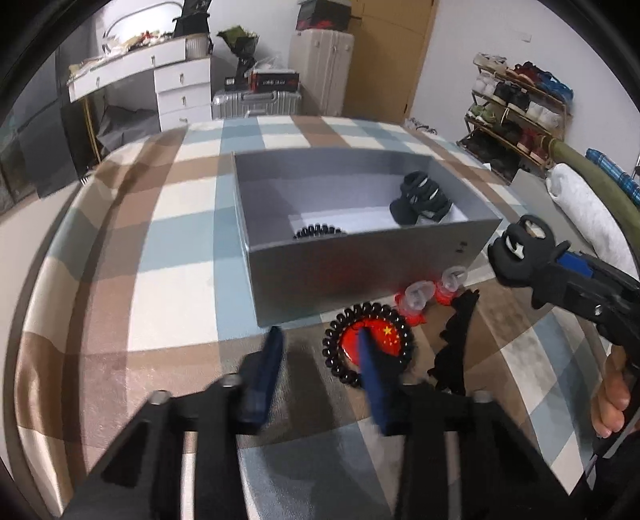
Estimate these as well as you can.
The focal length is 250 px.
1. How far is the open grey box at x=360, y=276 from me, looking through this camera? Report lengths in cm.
13 centimetres
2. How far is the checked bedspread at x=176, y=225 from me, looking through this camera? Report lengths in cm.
18 centimetres
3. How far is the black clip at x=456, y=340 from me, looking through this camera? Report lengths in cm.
14 centimetres
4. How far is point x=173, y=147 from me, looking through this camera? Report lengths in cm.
28 centimetres
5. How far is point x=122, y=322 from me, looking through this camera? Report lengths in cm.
12 centimetres
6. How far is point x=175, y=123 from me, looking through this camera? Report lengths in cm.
109 centimetres
